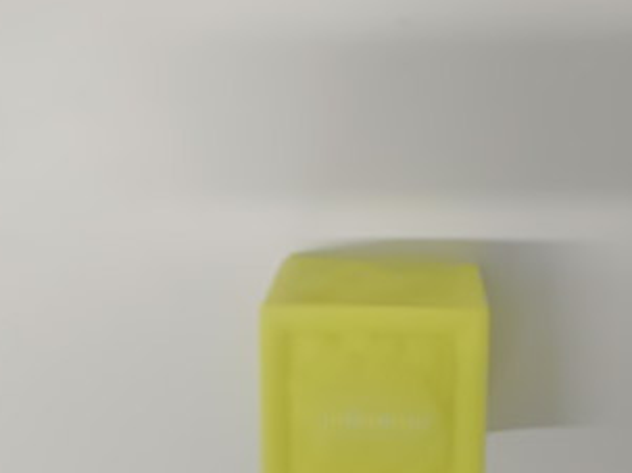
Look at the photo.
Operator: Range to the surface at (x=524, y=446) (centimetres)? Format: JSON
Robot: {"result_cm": 29.7}
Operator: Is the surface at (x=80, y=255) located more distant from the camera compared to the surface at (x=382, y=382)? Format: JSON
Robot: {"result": true}
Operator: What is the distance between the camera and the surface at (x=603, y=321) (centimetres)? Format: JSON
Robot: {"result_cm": 28.6}
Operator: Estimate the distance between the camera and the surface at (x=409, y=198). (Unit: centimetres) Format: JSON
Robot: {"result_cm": 28.5}
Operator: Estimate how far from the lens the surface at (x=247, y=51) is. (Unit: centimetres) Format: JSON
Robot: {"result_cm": 28.2}
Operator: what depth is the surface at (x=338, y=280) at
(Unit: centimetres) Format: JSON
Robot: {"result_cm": 26.9}
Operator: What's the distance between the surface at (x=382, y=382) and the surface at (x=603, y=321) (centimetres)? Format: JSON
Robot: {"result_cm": 7.6}
